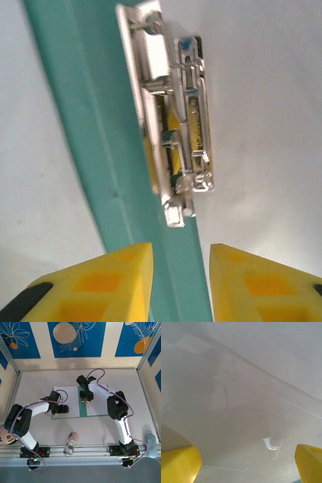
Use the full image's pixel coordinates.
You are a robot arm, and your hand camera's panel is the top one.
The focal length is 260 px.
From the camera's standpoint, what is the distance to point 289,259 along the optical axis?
0.141m

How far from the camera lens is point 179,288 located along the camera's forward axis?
15.8 centimetres

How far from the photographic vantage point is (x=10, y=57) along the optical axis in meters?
0.119

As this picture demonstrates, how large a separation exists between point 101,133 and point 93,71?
1.09 inches

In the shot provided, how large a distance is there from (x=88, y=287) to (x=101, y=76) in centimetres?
8.5

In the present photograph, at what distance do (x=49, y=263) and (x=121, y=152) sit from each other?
0.090 metres

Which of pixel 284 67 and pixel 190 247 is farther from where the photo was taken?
pixel 190 247

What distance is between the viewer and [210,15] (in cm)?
10.1

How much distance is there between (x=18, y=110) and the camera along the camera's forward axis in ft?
0.420

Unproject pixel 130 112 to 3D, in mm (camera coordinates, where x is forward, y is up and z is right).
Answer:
(121, 22, -14)

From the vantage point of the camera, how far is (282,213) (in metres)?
0.130

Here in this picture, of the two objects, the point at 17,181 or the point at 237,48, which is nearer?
the point at 237,48

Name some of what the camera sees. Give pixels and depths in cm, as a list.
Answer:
- metal clip (172, 121): 11.8 cm

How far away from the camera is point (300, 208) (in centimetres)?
12.8

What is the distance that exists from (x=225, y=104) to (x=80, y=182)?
82 mm

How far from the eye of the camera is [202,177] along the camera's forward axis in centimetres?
12.8

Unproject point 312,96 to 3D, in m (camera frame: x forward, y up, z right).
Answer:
(0.107, 0.027, 0.064)

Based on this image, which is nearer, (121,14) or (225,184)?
(121,14)
